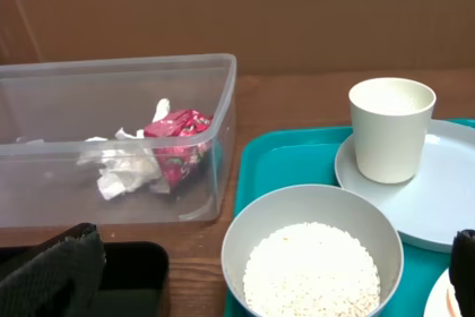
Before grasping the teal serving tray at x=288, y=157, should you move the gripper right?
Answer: Yes.
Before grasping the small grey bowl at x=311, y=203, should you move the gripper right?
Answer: Yes.
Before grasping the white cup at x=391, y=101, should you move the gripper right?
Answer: Yes.
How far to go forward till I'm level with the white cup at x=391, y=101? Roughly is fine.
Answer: Depth-wise, along the approach, the white cup at x=391, y=101 lies in front of the fingers by 26 centimetres.
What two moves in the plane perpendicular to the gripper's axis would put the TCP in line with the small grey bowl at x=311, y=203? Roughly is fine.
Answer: To line the gripper up with the small grey bowl at x=311, y=203 in its own frame, it should move 3 centimetres right and 13 centimetres down.
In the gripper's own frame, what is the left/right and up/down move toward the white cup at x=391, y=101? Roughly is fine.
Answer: To center the white cup at x=391, y=101 on the tool axis, the gripper moves 11 centimetres right and 8 centimetres down.
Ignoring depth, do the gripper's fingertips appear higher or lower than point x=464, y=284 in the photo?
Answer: In the photo, the gripper's fingertips appear higher than point x=464, y=284.
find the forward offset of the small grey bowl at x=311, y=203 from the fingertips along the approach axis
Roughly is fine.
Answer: The fingertips would come level with the small grey bowl at x=311, y=203 after a forward move of 17 centimetres.
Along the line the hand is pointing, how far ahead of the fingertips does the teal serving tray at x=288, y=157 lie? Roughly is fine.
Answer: Along the tool axis, the teal serving tray at x=288, y=157 sits beyond the tool tip by 28 centimetres.
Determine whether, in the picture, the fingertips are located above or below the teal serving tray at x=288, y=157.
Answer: In the picture, the fingertips are below the teal serving tray at x=288, y=157.
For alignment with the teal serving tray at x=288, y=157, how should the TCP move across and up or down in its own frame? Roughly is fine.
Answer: To center the teal serving tray at x=288, y=157 on the tool axis, the gripper moves 1 centimetre right and 15 centimetres down.
